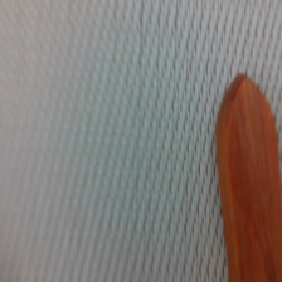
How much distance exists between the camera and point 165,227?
10.2 centimetres

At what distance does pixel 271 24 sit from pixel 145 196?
0.058m

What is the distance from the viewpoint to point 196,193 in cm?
10.3

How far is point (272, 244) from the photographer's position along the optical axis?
0.321 ft

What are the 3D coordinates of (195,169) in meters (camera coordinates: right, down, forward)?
(0.017, 0.006, 0.103)

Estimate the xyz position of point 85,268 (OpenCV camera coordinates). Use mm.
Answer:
(-19, 27, 100)

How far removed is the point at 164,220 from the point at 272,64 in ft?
0.167

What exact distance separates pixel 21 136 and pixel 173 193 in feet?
0.162

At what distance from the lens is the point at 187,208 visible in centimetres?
10.3

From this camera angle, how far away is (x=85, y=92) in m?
0.099

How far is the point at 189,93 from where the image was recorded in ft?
0.335

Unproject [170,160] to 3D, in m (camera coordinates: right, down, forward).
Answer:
(0.008, 0.004, 0.102)

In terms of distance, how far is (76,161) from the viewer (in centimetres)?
9.9

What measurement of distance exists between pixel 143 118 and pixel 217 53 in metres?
0.029

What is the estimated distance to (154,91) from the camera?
0.332 ft

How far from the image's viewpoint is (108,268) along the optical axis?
0.100 m
